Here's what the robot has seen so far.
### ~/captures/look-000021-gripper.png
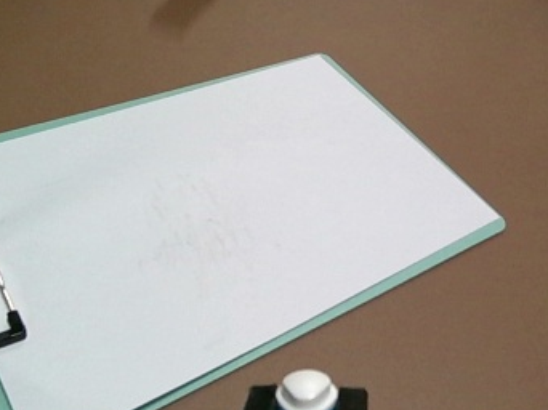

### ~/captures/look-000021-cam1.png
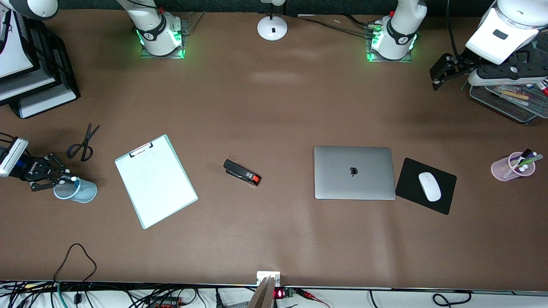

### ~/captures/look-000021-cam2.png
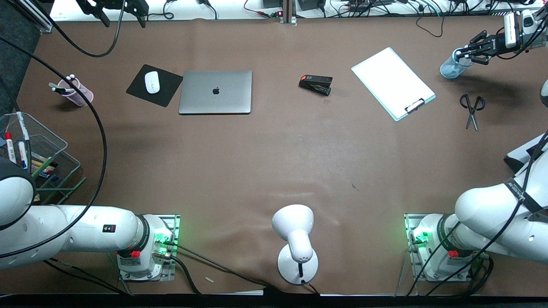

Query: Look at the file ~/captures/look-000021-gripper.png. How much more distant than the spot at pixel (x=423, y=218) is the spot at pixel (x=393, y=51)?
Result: 14.1 cm.
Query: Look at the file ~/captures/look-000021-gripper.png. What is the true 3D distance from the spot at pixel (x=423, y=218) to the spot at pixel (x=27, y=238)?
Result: 23.3 cm.
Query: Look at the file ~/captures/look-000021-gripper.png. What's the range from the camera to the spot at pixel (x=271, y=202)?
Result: 39.2 cm.
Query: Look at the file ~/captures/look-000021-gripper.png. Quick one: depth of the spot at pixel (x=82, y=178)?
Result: 39.6 cm.
